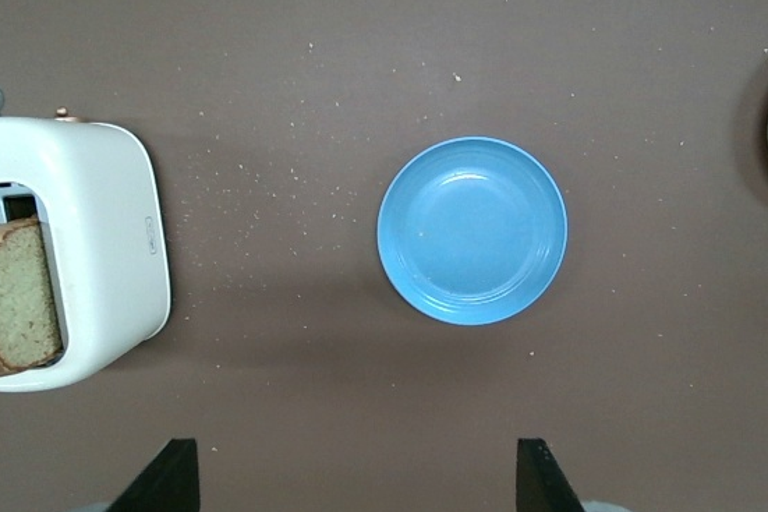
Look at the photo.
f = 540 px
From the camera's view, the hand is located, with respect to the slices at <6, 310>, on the right.
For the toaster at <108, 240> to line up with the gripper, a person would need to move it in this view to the right.
